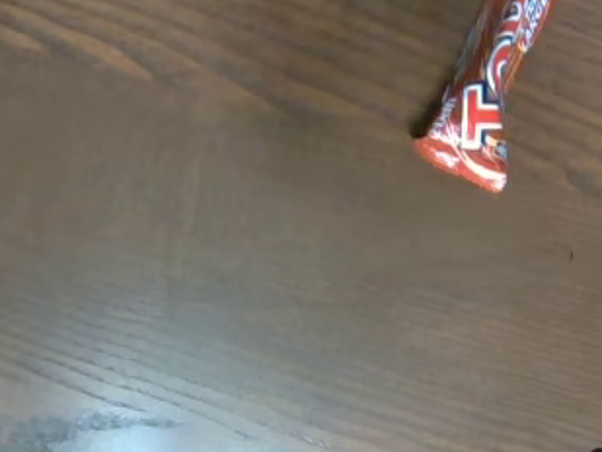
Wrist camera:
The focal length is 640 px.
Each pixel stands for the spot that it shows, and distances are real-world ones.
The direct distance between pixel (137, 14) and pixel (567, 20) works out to 24.8 cm.
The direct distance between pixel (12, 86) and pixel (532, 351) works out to 33.3 cm.
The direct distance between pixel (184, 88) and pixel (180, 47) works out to 2.3 cm.
